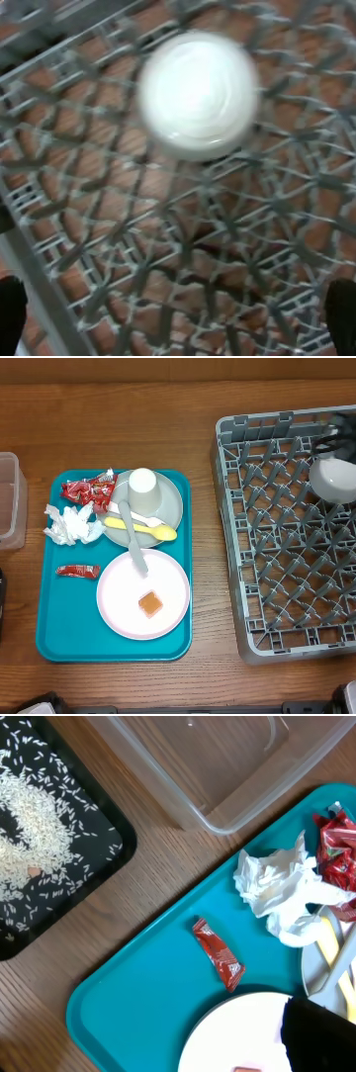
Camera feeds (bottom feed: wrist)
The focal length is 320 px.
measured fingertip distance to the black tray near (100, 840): 25.8 cm
